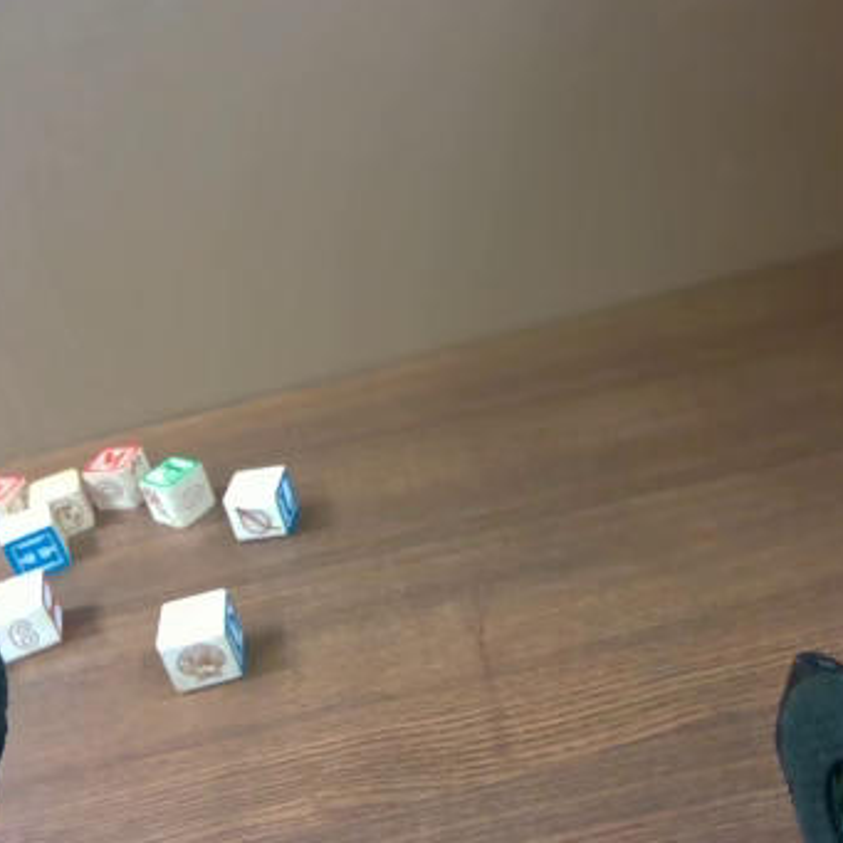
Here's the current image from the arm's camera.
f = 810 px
With pixel rows counted downward from the top edge, which has the smaller row number, the pale cream cube at (199, 643) or the blue-lettered cube at (260, 495)?
=> the blue-lettered cube
Seen through the front of a slide of this image, which side holds the pale cream cube at (199, 643), right or left?
=> left
Viewed in portrait after an anticlockwise quarter-turn, does the blue-lettered cube at (260, 495) lie toward the top or bottom?
=> bottom
Seen through the back of a slide of this image, which side holds the blue-lettered cube at (260, 495), right or left?
=> right
